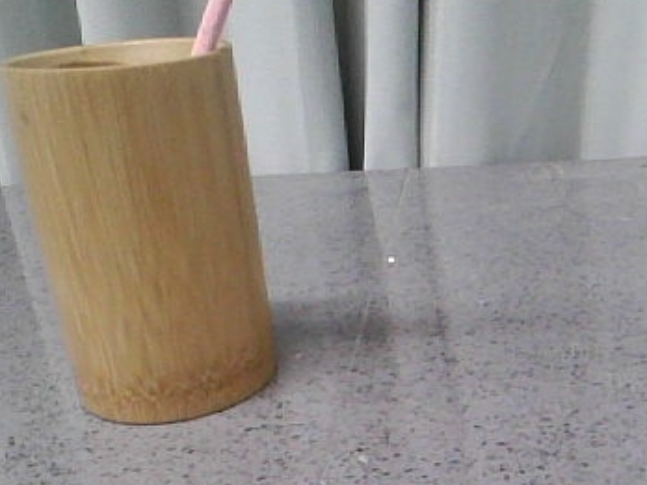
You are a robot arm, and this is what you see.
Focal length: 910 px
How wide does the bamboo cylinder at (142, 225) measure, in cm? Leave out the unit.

7.3

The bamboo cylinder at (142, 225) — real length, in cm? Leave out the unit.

15.1

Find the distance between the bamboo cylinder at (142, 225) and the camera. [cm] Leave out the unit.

30.5

